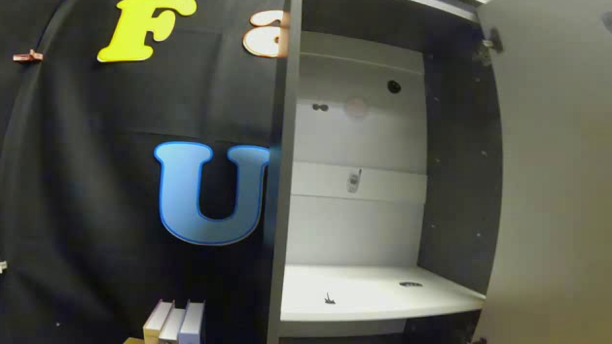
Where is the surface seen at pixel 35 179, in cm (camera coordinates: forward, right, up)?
(64.5, -76.8, 0.5)

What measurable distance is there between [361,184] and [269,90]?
405 millimetres

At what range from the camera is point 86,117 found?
0.700 m

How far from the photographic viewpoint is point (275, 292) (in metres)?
0.345

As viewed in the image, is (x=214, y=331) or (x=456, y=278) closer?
(x=456, y=278)

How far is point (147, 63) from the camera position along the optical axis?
76.7 cm

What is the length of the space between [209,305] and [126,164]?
49.1 centimetres

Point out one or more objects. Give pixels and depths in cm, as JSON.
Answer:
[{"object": "dark cabinet", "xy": [362, 186], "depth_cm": 67.9}]

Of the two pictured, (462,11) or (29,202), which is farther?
(29,202)

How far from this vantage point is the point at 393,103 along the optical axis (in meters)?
0.729

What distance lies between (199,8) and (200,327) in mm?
1013

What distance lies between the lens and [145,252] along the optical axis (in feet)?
2.329

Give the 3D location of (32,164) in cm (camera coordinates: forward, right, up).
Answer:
(64.4, -78.0, 5.5)

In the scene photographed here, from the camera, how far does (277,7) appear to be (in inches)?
36.32

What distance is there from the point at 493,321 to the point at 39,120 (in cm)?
121.0

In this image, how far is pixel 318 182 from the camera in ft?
2.161

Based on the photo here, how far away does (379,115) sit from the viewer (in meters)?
0.717
